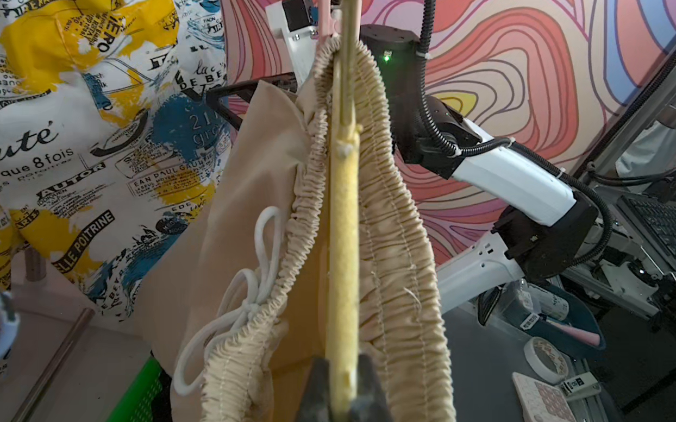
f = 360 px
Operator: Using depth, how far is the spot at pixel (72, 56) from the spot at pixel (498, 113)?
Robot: It's about 68.2 cm.
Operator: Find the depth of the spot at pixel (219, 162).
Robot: Approximately 55.9 cm.
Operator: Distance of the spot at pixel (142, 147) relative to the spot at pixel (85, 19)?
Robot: Close to 17.4 cm.
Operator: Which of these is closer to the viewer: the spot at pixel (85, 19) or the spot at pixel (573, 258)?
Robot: Closer: the spot at pixel (85, 19)
